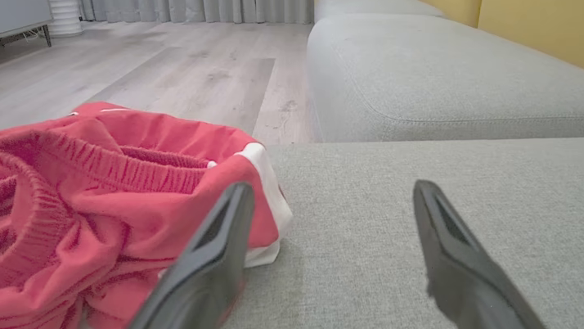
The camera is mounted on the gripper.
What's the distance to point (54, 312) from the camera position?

17.6 cm, roughly.

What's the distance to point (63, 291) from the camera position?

16.6 cm, roughly.

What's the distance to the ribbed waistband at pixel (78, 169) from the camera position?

19.9 cm, roughly.

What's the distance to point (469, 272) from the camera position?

7.4 cm, roughly.

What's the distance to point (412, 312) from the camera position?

21.3 cm, roughly.

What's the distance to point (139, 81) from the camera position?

197.0 cm, roughly.

